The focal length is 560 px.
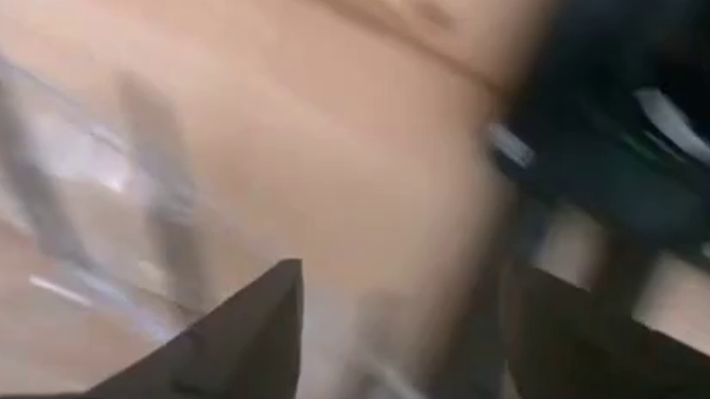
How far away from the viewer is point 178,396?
0.06 m

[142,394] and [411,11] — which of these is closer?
[142,394]

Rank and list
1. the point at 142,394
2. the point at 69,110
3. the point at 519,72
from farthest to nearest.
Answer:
the point at 519,72 > the point at 69,110 > the point at 142,394

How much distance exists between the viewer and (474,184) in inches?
9.47

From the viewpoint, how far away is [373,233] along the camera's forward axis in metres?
0.24

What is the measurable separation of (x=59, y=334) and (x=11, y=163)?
0.229 feet

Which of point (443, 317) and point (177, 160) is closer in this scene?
point (177, 160)

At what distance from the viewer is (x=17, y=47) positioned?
211mm

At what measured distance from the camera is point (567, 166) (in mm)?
221

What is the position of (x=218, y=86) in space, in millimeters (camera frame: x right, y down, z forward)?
(-55, -46, 223)

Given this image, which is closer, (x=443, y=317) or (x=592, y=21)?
(x=592, y=21)

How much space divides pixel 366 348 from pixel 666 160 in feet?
0.46

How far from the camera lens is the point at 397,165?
23.5 centimetres

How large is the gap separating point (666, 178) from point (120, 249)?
221 mm

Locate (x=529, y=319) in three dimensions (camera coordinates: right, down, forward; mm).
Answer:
(29, 20, 91)

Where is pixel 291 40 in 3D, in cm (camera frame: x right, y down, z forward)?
(-2.6, -6.5, 22.6)

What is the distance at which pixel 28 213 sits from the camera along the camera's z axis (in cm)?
21.6

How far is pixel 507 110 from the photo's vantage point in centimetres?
23.8

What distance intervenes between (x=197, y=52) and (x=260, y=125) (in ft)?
0.13

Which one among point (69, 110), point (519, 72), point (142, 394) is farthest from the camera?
point (519, 72)

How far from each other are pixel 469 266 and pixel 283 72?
0.11 metres

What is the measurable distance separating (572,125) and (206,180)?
148mm

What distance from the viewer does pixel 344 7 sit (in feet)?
0.75
